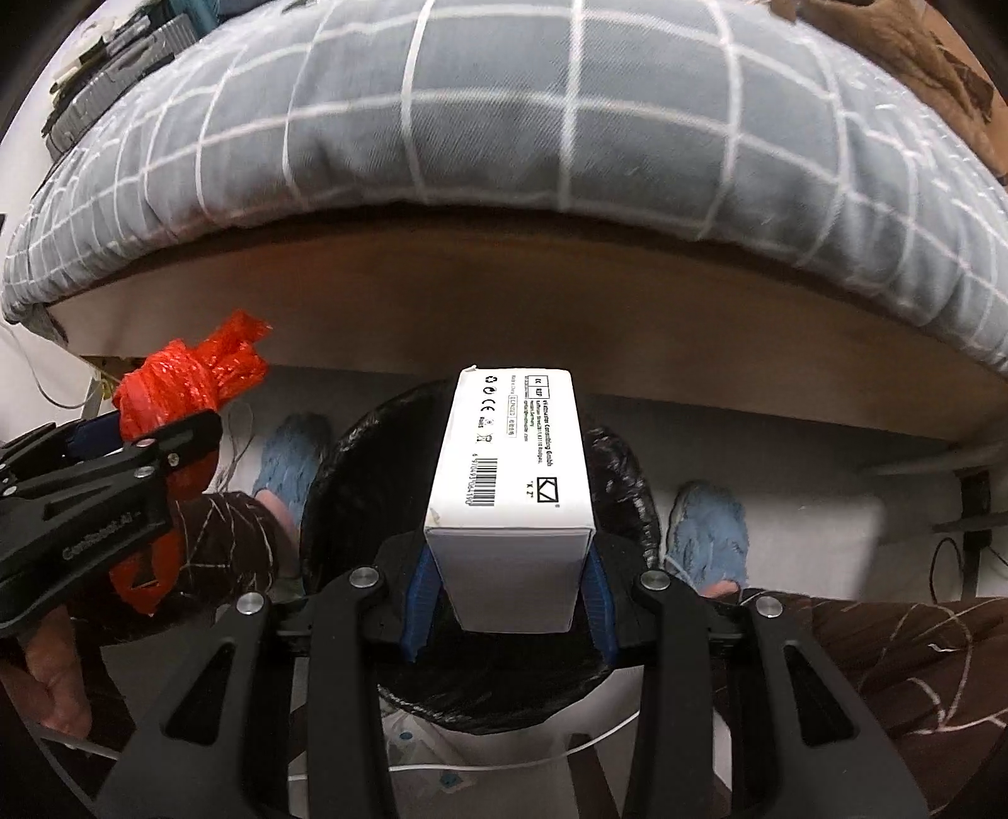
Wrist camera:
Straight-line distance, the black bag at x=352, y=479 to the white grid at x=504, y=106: 304 millimetres.
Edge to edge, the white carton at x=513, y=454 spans 39 millimetres.
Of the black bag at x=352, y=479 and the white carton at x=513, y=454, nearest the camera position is the white carton.
